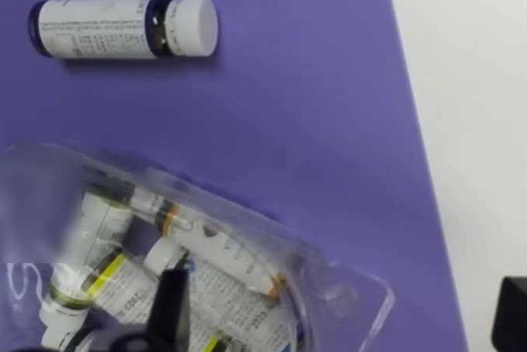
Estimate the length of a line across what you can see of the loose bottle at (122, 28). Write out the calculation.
True size ~ 8.1 cm
Opposite edges: (28, 28), (219, 28)
Size in pixels = 219 - 28 = 191 px
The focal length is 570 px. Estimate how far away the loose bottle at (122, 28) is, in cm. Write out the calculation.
Distance from the camera = focal length * true size / size in pixels = 570 * 8.1 / 191 = 24.2 cm
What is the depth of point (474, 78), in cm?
21.1
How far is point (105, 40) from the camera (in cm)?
23.2
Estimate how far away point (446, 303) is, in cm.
23.6
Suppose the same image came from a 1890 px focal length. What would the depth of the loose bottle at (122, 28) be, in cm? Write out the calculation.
Distance from the camera = focal length * true size / size in pixels = 1890 * 8.1 / 191 = 80.2 cm
